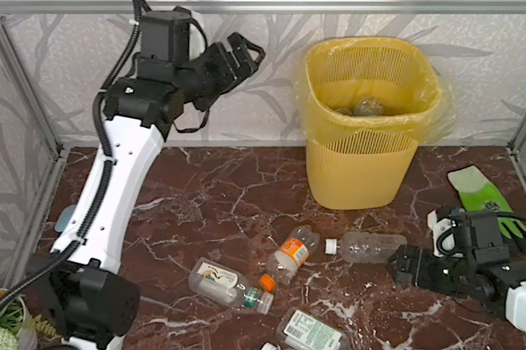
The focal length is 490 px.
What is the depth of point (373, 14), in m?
1.024
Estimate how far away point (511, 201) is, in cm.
112.3
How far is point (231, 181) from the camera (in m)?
1.164
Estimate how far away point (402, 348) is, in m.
0.905
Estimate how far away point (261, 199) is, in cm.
114.0
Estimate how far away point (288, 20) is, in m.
1.032
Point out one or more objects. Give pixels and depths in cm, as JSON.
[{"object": "yellow ribbed plastic bin", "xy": [368, 101], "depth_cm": 107.8}]
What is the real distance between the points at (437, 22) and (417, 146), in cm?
27.7
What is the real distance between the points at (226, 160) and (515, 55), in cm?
71.0
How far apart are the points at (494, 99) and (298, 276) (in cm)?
66.7
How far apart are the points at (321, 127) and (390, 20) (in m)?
0.325
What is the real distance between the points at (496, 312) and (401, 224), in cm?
46.1
